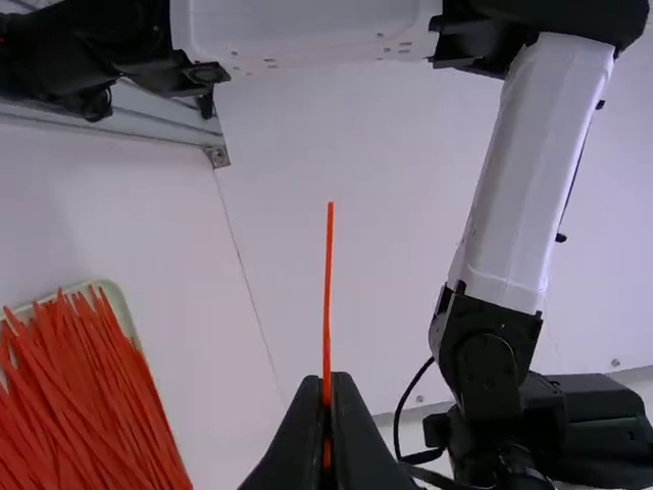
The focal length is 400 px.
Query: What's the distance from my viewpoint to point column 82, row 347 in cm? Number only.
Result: 36.6
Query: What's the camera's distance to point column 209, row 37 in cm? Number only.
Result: 28.1
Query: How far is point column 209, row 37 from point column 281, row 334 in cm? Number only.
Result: 67.3
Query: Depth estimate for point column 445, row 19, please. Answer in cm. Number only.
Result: 26.5
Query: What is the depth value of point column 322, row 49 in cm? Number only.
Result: 28.8
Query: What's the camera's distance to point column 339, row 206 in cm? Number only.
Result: 80.6
